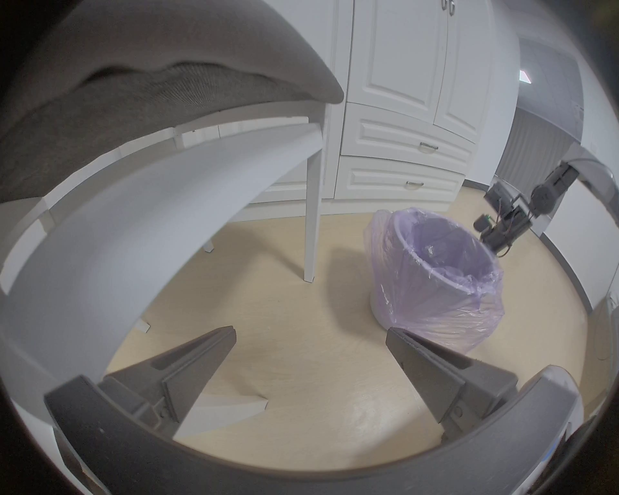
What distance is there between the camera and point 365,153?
552 millimetres

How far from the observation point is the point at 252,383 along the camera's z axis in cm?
27.6

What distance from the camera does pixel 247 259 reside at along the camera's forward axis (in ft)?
1.709

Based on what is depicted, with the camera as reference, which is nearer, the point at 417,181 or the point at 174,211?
the point at 174,211

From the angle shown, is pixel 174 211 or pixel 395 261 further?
pixel 395 261

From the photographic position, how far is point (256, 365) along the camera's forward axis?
0.996 ft

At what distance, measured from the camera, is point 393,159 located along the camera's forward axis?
57.9cm

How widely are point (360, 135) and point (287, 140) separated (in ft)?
1.679

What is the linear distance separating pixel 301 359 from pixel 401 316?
22.3 cm

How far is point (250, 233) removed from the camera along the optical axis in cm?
61.8

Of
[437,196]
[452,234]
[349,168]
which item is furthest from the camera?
[437,196]

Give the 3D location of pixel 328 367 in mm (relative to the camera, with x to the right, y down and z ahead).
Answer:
(41, 255, 309)

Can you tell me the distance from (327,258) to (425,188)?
2.104ft

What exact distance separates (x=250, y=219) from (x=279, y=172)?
0.587m

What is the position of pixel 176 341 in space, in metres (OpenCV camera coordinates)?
(-0.330, 0.231, 0.311)

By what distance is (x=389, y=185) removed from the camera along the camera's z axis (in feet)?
2.196

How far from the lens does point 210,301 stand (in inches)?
15.90

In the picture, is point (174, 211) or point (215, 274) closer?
point (174, 211)

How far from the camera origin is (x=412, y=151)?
55.8 cm

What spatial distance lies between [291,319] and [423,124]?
829 millimetres

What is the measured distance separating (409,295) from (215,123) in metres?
0.456

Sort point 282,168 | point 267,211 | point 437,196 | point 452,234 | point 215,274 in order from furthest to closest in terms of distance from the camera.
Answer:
point 437,196 → point 267,211 → point 215,274 → point 452,234 → point 282,168

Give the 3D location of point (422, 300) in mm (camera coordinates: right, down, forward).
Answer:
(185, 85, 234)
